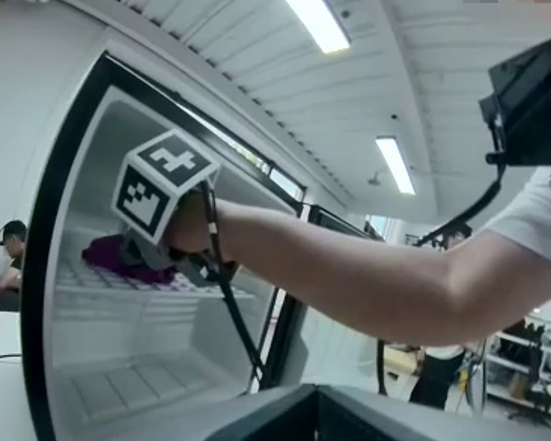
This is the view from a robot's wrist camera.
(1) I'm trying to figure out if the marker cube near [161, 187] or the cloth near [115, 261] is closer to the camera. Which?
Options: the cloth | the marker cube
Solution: the marker cube
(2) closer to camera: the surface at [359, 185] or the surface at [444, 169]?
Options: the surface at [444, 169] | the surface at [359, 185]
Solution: the surface at [444, 169]
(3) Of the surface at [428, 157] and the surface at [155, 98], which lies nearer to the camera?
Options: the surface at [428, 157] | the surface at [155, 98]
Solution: the surface at [155, 98]
